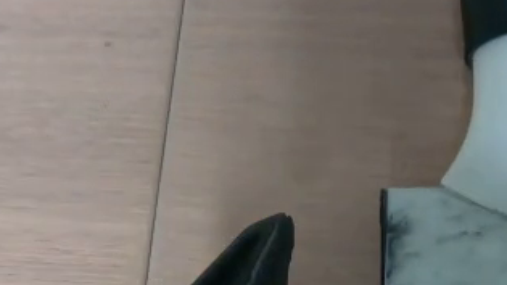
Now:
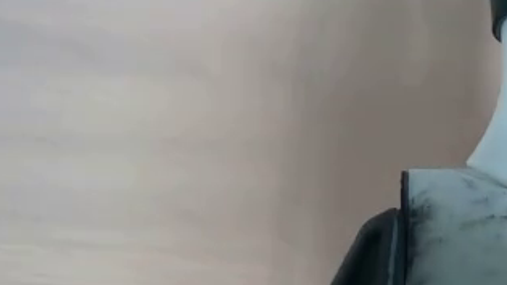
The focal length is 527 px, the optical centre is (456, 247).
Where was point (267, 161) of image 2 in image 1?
[131, 58]
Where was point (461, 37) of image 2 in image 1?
out of view
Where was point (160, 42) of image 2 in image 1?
out of view
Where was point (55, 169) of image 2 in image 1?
out of view
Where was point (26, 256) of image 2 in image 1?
out of view
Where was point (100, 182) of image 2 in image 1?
out of view
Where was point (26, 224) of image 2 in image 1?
out of view
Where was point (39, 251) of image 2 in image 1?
out of view
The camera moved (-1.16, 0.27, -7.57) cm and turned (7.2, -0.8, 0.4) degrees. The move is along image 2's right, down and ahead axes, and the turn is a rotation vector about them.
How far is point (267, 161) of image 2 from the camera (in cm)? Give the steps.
Same point in image 1: (131, 58)
Lens distortion: small
Without the rotation = (131, 58) rotated by (-7.2, 0.8, -0.4) degrees = (151, 133)
Disparity in x = 151 − 267 = -116 px
Pixels from centre = 151 − 456 = -305 px
Depth = (focal length × move right − pixels from centre × move ahead) ÷ disparity = (527 × (-1.16) − (-305) × (-7.57)) ÷ (-116) = (-611.32 − 2308.85) ÷ (-116) = -2920.17 ÷ (-116) = 25.2 cm
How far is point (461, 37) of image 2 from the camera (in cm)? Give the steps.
Same point in image 1: out of view, so can't triangulate
Depth by eye ≈ 26.6 cm
